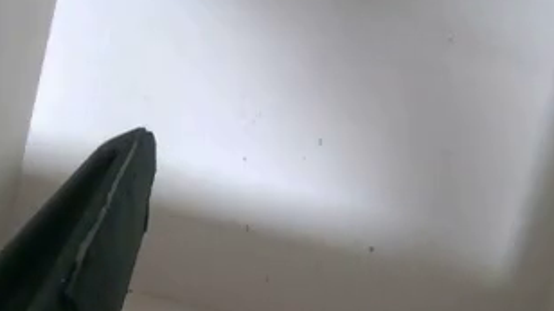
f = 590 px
> What depth would a depth sensor at the camera report for the spot at pixel <123, 79>? (in centimeters)
35.6
> What's the depth of the spot at pixel <391, 195> in this frame? (in centimeters)
35.0
> I want to know how far the spot at pixel <85, 4> is from the camera. (in centimeters)
35.3
> From this vantage point, how far off is the spot at pixel <202, 265>? (in centimeters)
36.2
> Distance of the spot at pixel <134, 79> from the lens? (in centimeters)
35.5
> distance camera the spot at pixel <319, 11>
(in centimeters)
34.3
> How far is the spot at pixel <146, 112> from where the picture was taken? (in centimeters)
35.7
